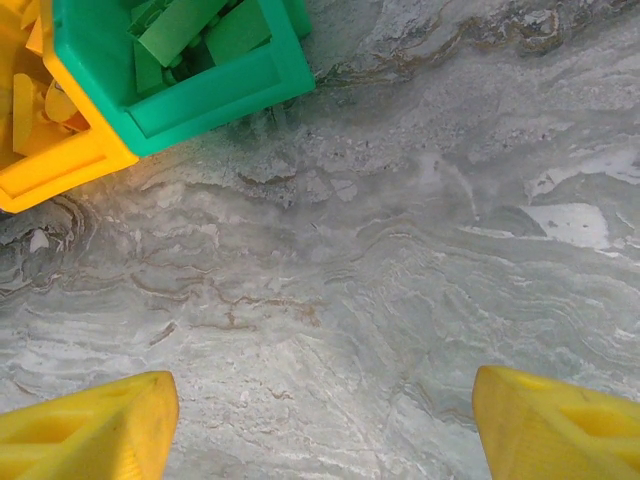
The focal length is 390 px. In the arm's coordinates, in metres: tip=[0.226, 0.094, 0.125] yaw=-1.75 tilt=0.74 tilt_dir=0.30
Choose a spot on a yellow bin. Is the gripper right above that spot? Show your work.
Yellow bin: at (58, 144)
Where the gripper would land: (411, 351)
Offset right in the image ≈ -0.202 m
Offset up in the image ≈ 0.128 m
Image right, in the arm's axes = (cos(yaw), sin(yaw)) = (cos(-1.75), sin(-1.75)) = (-0.178, -0.984)
Image up, in the arm's axes = (-sin(yaw), cos(yaw)) = (0.984, -0.178)
Move = offset right × image right + offset up × image up = -0.202 × (-0.178, -0.984) + 0.128 × (0.984, -0.178) = (0.162, 0.176) m
New position = tip + move = (0.226, 0.094) + (0.162, 0.176) = (0.388, 0.270) m
Distance to move = √(0.162² + 0.176²) = 0.239 m
Lined up (within 0.02 m)? 0.239 ≥ 0.02, so no
